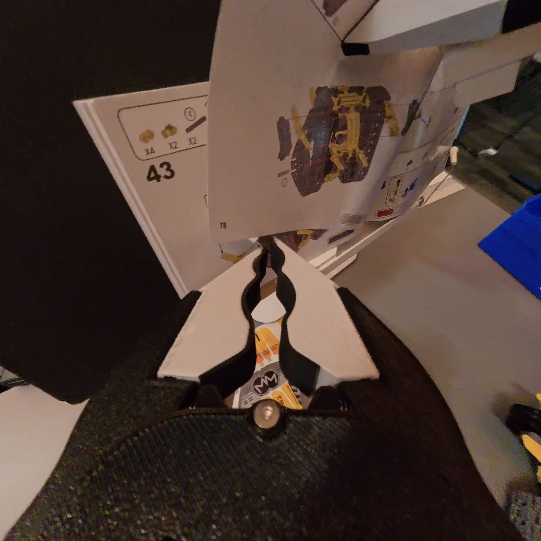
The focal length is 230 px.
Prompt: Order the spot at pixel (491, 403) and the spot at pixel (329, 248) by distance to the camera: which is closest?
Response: the spot at pixel (329, 248)

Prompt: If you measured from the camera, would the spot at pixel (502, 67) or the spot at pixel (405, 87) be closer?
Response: the spot at pixel (502, 67)

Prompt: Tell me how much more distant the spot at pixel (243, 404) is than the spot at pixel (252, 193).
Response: about 0.122 m

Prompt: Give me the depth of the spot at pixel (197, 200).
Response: about 0.123 m

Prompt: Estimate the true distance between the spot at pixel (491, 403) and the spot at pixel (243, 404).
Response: about 0.319 m

